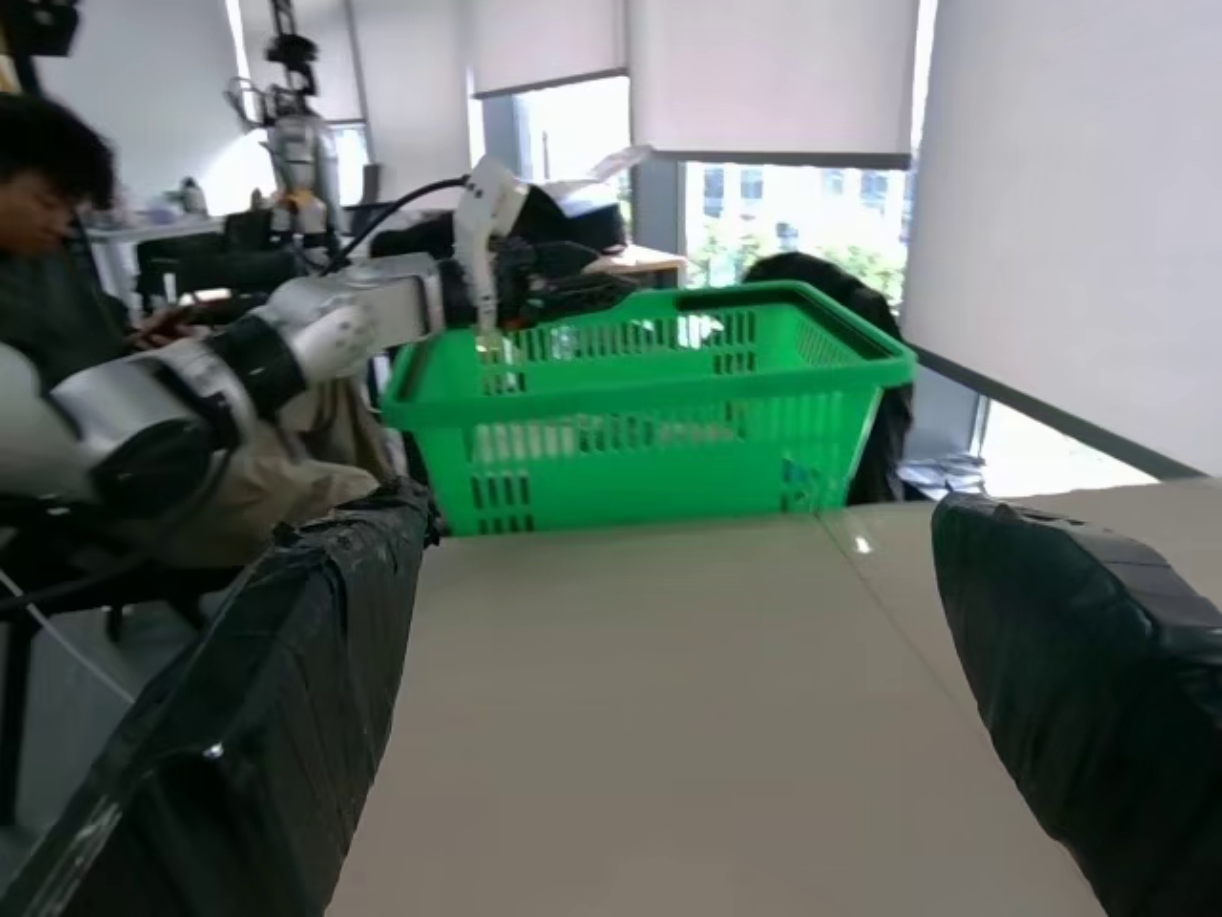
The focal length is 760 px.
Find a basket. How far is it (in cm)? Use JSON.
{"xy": [749, 434], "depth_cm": 58.5}
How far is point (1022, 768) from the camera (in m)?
0.080
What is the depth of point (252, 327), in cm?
44.5
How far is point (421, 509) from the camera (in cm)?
9.8
